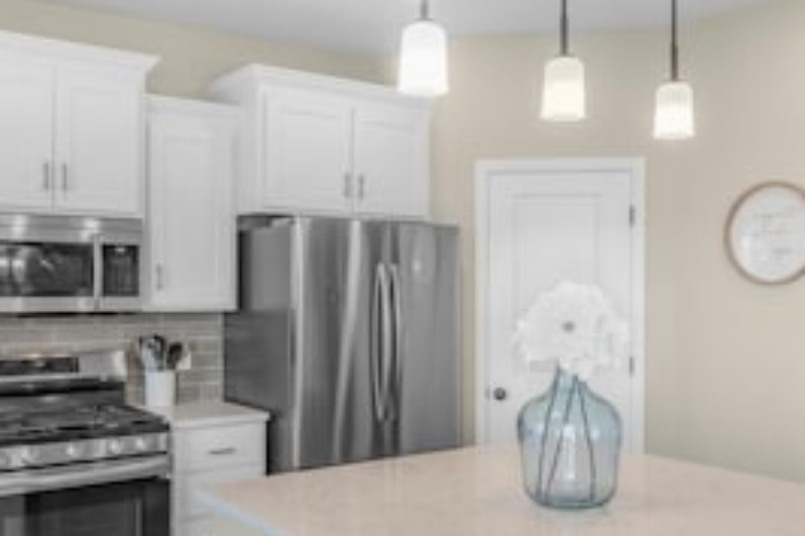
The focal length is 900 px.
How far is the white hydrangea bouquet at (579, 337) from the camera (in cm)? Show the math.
Opposite edges: (514, 331), (630, 331)
Real size ~ 26.8 cm
Size in the image = 630 - 514 = 116 px
Distance from the camera = focal length * real size / size in the image = 900 * 26.8 / 116 = 207.9 cm
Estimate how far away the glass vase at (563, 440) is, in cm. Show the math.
Opposite edges: (567, 370), (568, 510)
Real size ~ 32.8 cm
Size in the image = sqrt((568 - 567)**2 + (510 - 370)**2) = 140 px
Distance from the camera = focal length * real size / size in the image = 900 * 32.8 / 140 = 210.9 cm
